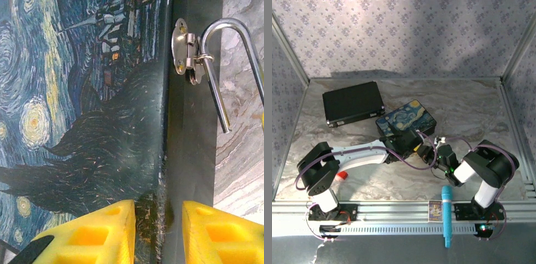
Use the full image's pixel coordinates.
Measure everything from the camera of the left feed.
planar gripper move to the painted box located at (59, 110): 5.5 cm left, then 3.1 cm up
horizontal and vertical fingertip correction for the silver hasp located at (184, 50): 1.1 cm right, then 6.4 cm up
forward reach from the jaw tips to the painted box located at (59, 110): 4.4 cm
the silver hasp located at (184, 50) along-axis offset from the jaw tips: 2.9 cm
